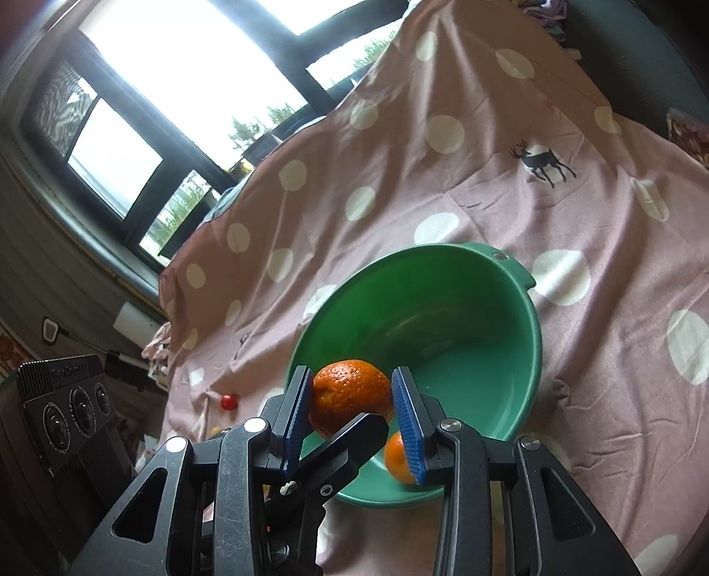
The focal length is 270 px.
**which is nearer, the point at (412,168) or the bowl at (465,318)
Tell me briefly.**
The bowl at (465,318) is the nearer one.

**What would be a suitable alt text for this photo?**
A robotic gripper holds an orange fruit over a green bowl on a pink polka-dot cloth, near a window.

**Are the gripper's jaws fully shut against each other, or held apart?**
Held apart, around a fruit

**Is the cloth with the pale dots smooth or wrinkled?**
Wrinkled

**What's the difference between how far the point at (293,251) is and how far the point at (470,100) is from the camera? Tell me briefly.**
Estimated 210 mm.

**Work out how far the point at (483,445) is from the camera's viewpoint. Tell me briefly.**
Roughly 64 mm from the viewpoint.

